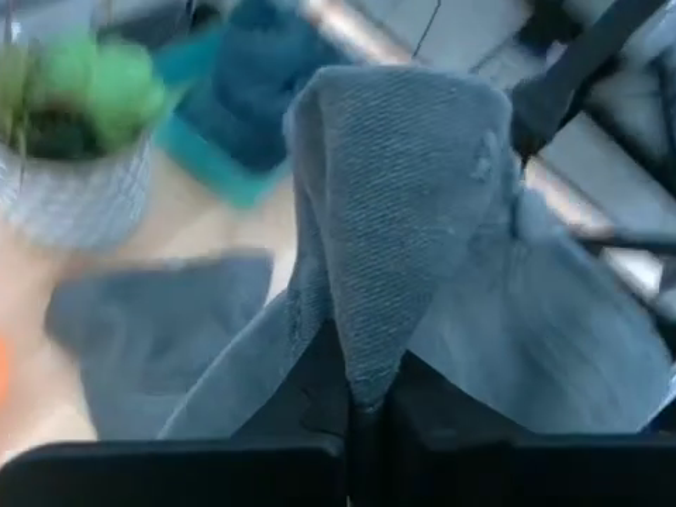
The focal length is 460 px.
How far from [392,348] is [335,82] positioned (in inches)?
2.05

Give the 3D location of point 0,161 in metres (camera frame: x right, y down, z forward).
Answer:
(-0.236, -0.065, 0.300)

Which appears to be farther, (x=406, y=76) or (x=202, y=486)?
(x=406, y=76)

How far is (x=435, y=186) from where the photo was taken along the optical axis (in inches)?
3.52

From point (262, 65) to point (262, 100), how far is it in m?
0.037

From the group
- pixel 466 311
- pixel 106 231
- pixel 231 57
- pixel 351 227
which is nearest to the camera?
pixel 351 227

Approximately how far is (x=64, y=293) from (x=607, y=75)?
985 mm

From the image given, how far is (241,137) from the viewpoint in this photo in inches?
18.66

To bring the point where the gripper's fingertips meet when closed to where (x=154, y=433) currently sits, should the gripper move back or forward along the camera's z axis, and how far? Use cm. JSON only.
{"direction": "forward", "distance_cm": 22.3}

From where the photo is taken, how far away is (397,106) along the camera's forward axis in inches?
3.50

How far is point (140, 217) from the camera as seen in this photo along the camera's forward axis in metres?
0.431

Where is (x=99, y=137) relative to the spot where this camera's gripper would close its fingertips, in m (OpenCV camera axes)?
(-0.171, -0.103, 0.200)

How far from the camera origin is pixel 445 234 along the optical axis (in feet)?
0.295

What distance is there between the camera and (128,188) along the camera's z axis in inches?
14.32

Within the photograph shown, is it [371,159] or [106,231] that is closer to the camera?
[371,159]

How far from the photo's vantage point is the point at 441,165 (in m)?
0.090

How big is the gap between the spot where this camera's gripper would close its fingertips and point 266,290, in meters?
0.316

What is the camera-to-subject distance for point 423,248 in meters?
0.088

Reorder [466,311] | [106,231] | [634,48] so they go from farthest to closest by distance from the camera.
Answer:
[634,48] > [106,231] > [466,311]

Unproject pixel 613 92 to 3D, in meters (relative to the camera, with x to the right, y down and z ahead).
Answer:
(0.513, -0.302, 0.891)

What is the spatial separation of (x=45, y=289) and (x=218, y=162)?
7.97 inches

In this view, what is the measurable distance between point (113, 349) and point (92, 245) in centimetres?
11.4

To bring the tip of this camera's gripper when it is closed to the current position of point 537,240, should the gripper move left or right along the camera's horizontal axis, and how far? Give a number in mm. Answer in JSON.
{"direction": "right", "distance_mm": 59}

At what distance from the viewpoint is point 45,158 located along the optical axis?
0.987 feet

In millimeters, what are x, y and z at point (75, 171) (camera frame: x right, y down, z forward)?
(-186, -59, 308)

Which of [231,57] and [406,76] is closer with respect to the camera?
[406,76]

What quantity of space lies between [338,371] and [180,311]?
337 millimetres
